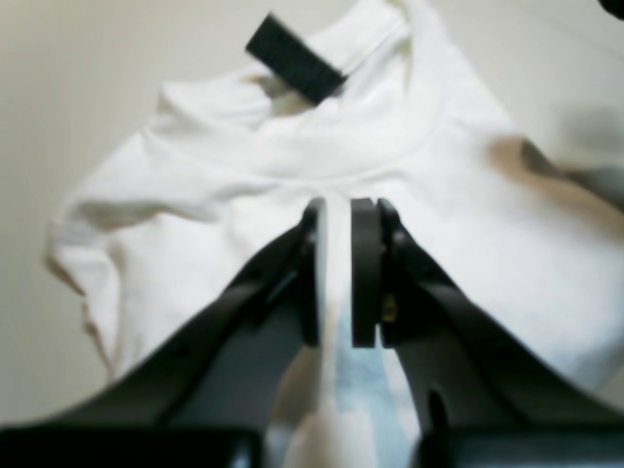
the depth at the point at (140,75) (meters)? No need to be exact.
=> 0.23 m.
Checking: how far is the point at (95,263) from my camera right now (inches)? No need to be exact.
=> 7 in.
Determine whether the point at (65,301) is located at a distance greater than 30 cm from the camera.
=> No.
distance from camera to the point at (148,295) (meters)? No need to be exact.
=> 0.17 m.
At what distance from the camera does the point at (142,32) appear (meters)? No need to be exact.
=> 0.24 m.
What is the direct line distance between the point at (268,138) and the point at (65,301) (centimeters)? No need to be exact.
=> 13 cm.
